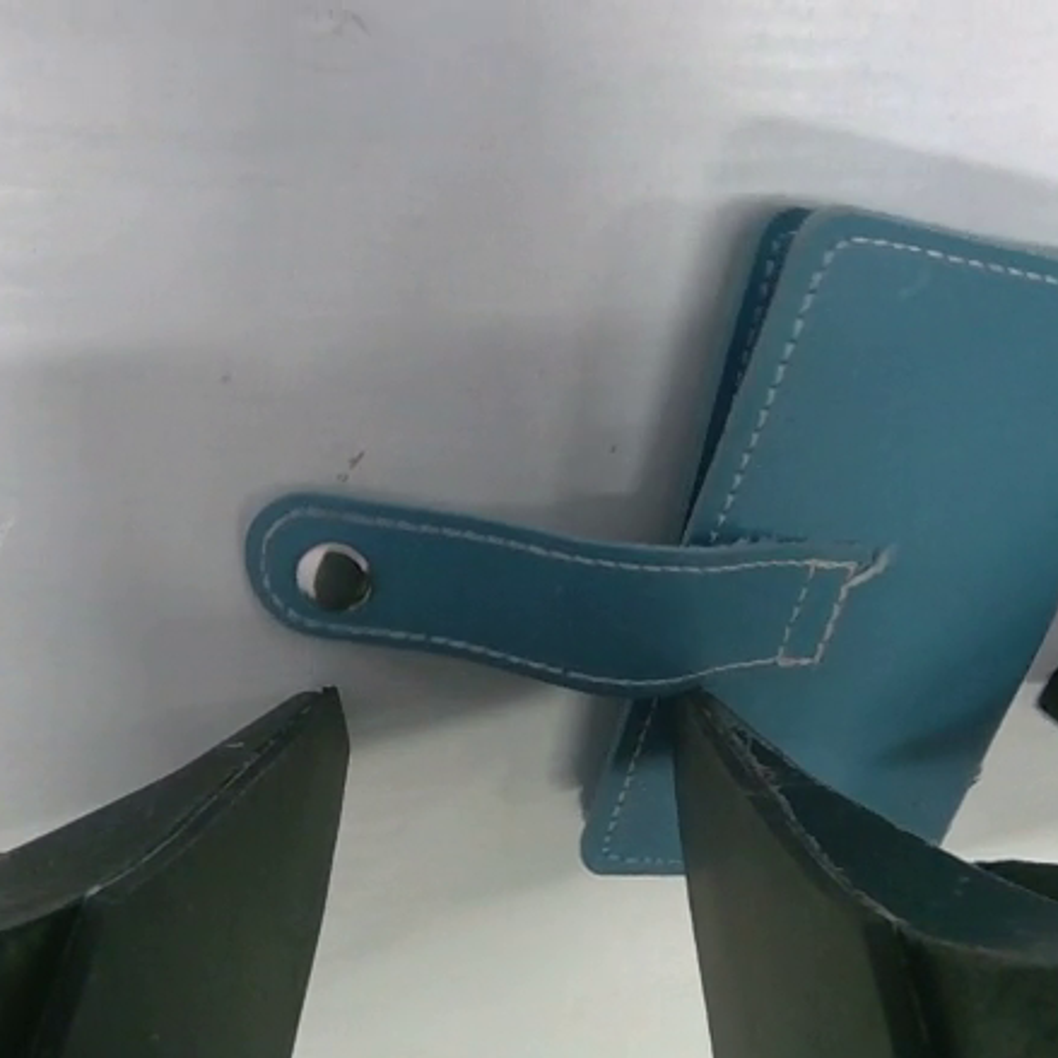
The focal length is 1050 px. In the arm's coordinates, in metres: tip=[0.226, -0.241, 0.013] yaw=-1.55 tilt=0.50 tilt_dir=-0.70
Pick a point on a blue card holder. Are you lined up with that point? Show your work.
Blue card holder: pixel (948, 372)
Spot straight below the gripper: (487, 669)
Offset right in the picture ≈ 0.060 m
Offset up in the picture ≈ 0.045 m
Picture right, in the arm's axes = (cos(yaw), sin(yaw)) = (cos(-1.55), sin(-1.55)) = (0.021, -1.000)
Picture up, in the arm's axes = (-sin(yaw), cos(yaw)) = (1.000, 0.021)
Move = offset right × picture right + offset up × picture up = 0.060 × (0.021, -1.000) + 0.045 × (1.000, 0.021) = (0.046, -0.059) m
Goal = tip + move = (0.226, -0.241) + (0.046, -0.059) = (0.272, -0.300) m
Length of the move = √(0.046² + (-0.059)²) = 0.075 m
Lined up (within 0.02 m)? 0.075 ≥ 0.02, so no
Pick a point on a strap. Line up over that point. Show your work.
Strap: pixel (598, 615)
Spot straight below the gripper: (487, 669)
Offset right in the picture ≈ 0.012 m
Offset up in the picture ≈ 0.015 m
Picture right, in the arm's axes = (cos(yaw), sin(yaw)) = (cos(-1.55), sin(-1.55)) = (0.021, -1.000)
Picture up, in the arm's axes = (-sin(yaw), cos(yaw)) = (1.000, 0.021)
Move = offset right × picture right + offset up × picture up = 0.012 × (0.021, -1.000) + 0.015 × (1.000, 0.021) = (0.015, -0.012) m
Goal = tip + move = (0.226, -0.241) + (0.015, -0.012) = (0.241, -0.253) m
Length of the move = √(0.015² + (-0.012)²) = 0.019 m
Lined up already (within 0.02 m)? 0.019 < 0.02, so yes
